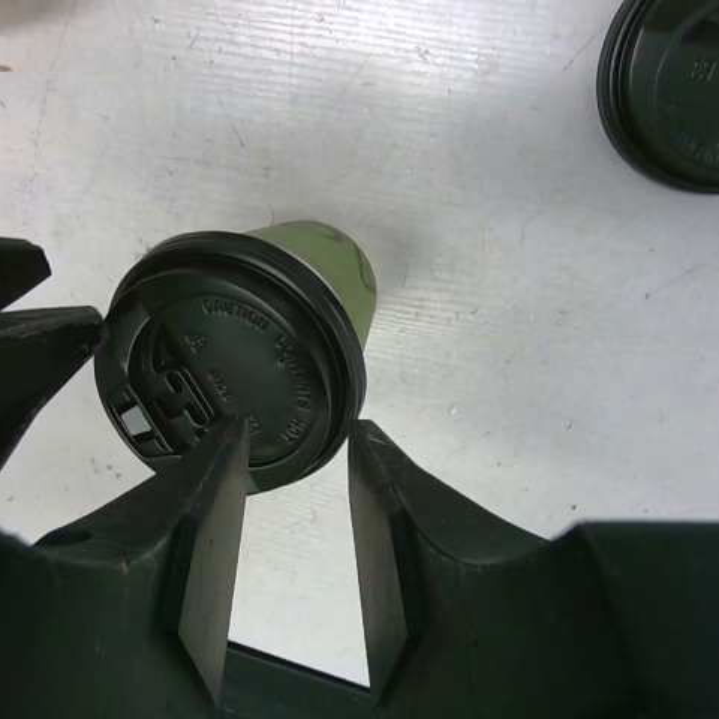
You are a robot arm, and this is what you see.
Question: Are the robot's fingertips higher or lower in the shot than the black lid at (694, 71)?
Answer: lower

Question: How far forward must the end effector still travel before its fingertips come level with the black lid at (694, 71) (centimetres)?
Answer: about 11.9 centimetres

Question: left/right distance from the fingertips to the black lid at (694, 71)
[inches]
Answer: 5.3 inches to the right

